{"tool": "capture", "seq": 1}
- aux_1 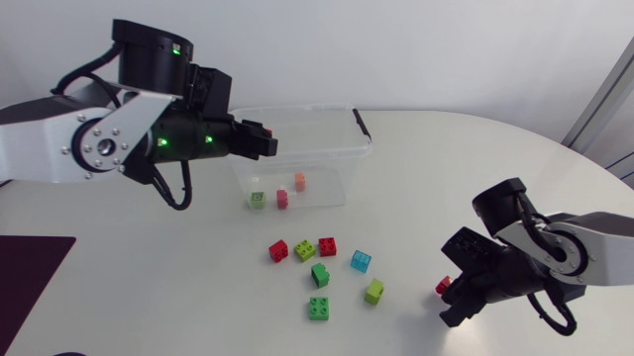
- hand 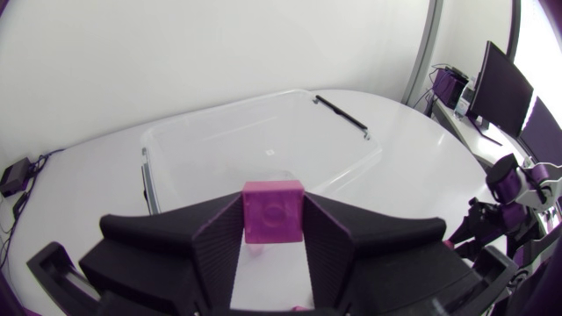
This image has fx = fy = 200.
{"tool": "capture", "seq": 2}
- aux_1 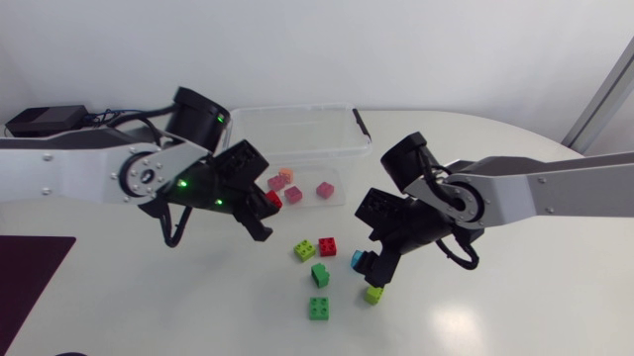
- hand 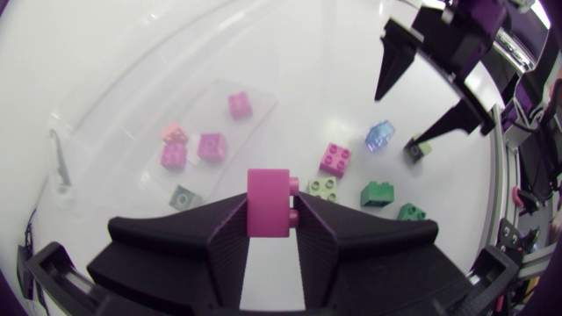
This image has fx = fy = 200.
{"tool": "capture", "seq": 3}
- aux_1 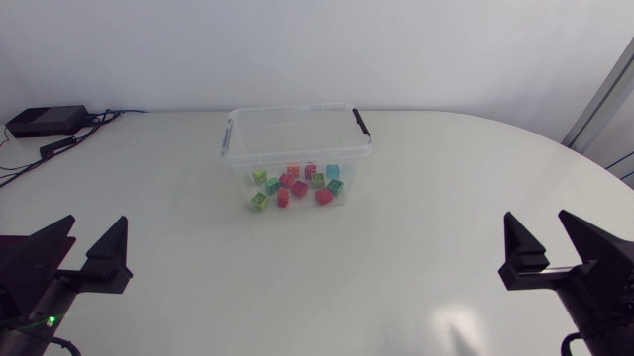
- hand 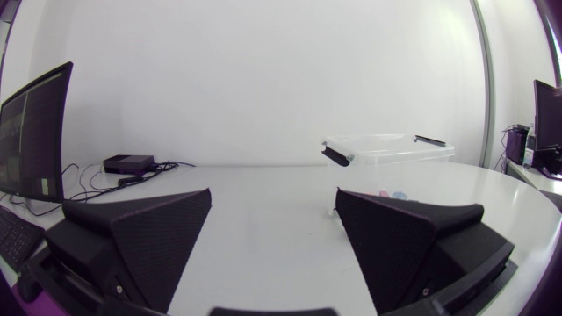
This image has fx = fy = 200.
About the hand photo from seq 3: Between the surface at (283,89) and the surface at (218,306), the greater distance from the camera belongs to the surface at (283,89).
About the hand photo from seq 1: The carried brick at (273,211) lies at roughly 9 centimetres from the camera.
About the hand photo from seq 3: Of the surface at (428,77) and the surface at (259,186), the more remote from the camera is the surface at (428,77).
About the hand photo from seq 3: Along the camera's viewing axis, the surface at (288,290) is 23 centimetres out.
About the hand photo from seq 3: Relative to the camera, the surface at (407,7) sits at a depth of 66 centimetres.
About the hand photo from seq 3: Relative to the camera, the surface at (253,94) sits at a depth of 76 centimetres.
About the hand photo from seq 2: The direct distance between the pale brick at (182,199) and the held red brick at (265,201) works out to 17 centimetres.
